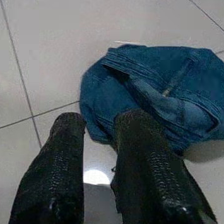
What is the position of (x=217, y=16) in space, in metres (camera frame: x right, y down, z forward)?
(0.334, -0.306, 0.845)

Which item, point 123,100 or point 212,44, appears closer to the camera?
point 123,100

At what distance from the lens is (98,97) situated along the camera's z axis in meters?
0.628

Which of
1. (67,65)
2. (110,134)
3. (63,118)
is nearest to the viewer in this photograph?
(63,118)

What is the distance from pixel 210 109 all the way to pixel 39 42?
0.531 m

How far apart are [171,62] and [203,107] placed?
0.529 ft

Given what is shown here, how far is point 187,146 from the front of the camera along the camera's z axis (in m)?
0.582

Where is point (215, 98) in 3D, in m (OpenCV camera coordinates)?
(0.227, -0.030, 0.595)

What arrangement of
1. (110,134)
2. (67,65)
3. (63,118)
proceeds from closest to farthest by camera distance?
(63,118) < (110,134) < (67,65)

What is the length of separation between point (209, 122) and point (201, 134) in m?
0.030

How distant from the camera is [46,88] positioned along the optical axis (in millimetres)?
692

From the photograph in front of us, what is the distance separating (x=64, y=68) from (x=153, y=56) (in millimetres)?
251

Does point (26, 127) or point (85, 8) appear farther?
point (85, 8)

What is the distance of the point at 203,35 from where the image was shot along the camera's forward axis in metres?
0.805

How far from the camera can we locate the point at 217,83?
24.37 inches

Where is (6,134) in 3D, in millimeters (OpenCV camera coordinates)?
(-267, 56, 622)

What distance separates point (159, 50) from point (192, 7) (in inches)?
11.75

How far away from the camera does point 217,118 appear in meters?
0.551

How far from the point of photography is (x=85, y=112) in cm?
63.8

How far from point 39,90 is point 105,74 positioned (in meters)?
0.188

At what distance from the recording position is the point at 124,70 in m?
0.642

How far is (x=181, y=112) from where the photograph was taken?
1.878 ft

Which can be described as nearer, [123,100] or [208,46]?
[123,100]
